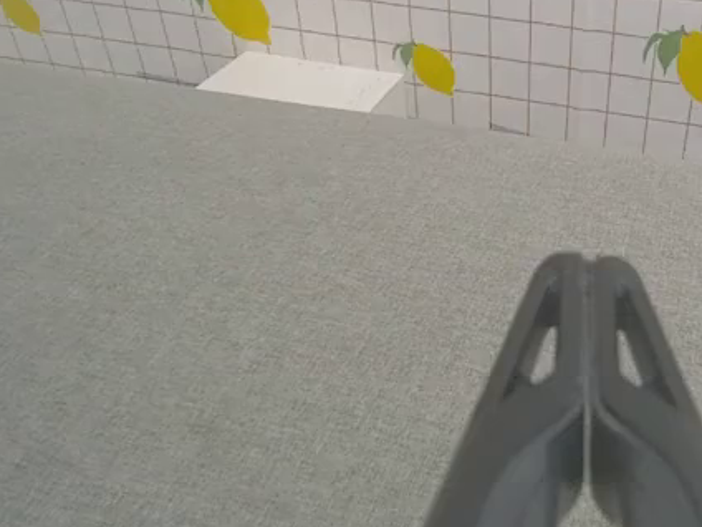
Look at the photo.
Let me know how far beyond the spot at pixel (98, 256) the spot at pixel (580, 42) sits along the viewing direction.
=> approx. 50.3 centimeters
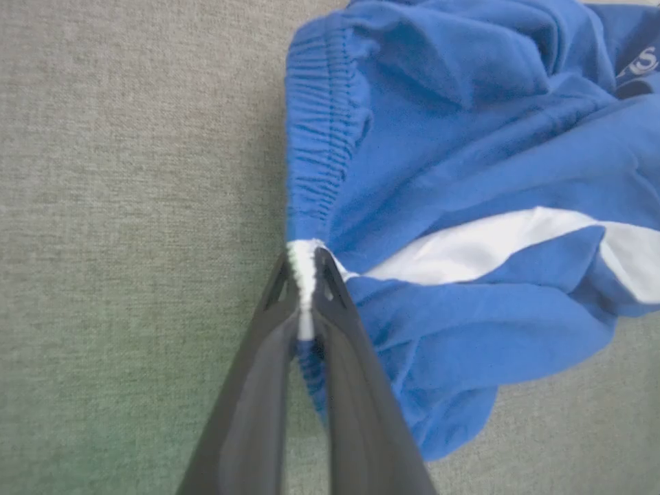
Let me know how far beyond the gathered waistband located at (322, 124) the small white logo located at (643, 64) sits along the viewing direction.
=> approx. 8.9 centimeters
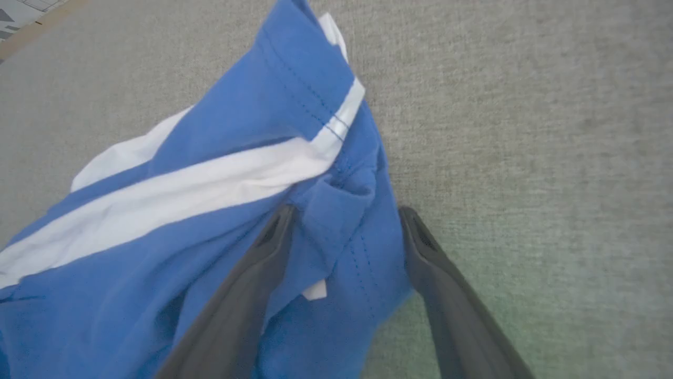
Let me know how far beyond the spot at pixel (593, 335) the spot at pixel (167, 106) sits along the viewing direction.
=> approx. 7.0 centimeters
